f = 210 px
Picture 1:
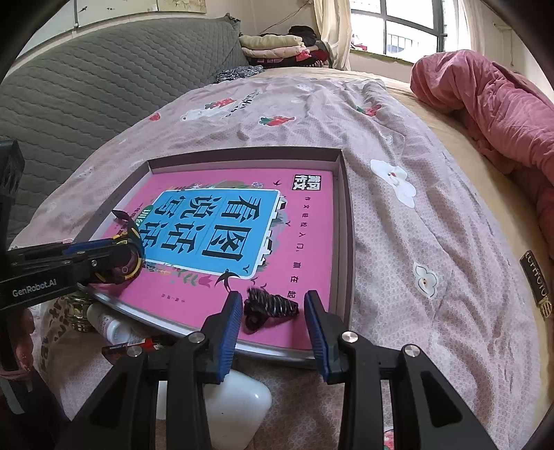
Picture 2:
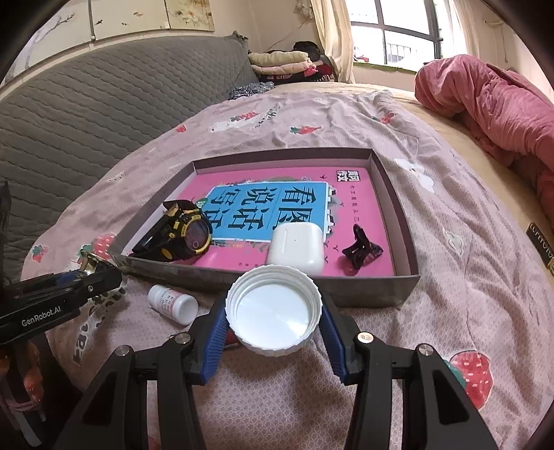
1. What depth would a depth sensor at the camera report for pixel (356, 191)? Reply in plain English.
Pixel (356, 191) sits 24.1 centimetres from the camera.
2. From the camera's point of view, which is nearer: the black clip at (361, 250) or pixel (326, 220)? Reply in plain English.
Between the black clip at (361, 250) and pixel (326, 220), the one that comes first in depth is the black clip at (361, 250).
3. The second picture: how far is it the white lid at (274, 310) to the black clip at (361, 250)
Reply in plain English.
The distance of the white lid at (274, 310) from the black clip at (361, 250) is about 8.7 centimetres.
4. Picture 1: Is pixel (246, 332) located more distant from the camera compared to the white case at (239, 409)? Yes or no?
yes
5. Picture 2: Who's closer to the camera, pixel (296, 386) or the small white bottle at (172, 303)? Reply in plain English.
For pixel (296, 386) versus the small white bottle at (172, 303), closer to the camera is pixel (296, 386).
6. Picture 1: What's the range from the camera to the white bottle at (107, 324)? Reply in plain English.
Relative to the camera, the white bottle at (107, 324) sits at a depth of 13.1 centimetres.
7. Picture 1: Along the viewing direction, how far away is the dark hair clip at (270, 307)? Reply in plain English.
The dark hair clip at (270, 307) has a depth from the camera of 12.7 centimetres.
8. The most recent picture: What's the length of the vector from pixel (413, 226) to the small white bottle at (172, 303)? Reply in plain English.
Going straight from pixel (413, 226) to the small white bottle at (172, 303) covers 23.6 centimetres.
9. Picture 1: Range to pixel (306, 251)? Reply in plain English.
Judging by eye, pixel (306, 251) is 17.3 centimetres from the camera.
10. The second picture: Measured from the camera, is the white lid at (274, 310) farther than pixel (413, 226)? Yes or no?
no
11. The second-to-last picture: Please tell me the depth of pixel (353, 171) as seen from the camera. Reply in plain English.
Relative to the camera, pixel (353, 171) sits at a depth of 25.6 centimetres.
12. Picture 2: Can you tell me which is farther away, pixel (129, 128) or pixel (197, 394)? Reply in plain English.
Comparing pixel (129, 128) with pixel (197, 394), the object at greater depth is pixel (129, 128).
